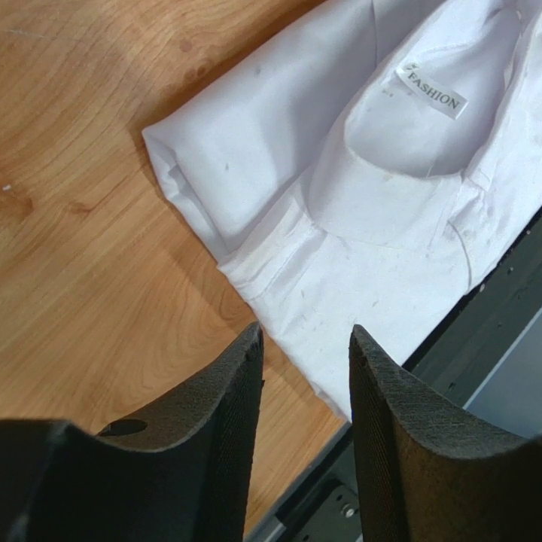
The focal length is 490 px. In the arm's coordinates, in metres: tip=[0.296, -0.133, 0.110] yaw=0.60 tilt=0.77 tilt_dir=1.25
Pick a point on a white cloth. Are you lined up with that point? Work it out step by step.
White cloth: pixel (386, 230)
Spot straight below the gripper: (168, 237)
Offset right in the image ≈ 0.106 m
Offset up in the image ≈ -0.008 m
Image right, in the arm's axes = (cos(yaw), sin(yaw)) = (cos(0.60), sin(0.60)) = (0.825, 0.565)
Image up, in the arm's axes = (-sin(yaw), cos(yaw)) = (-0.565, 0.825)
Move = offset right × image right + offset up × image up = 0.106 × (0.825, 0.565) + (-0.008) × (-0.565, 0.825) = (0.092, 0.053) m
Goal = tip + move = (0.296, -0.133) + (0.092, 0.053) = (0.388, -0.080) m
Distance to move = √(0.092² + 0.053²) = 0.106 m
Lined up (within 0.02 m)? 0.106 ≥ 0.02, so no
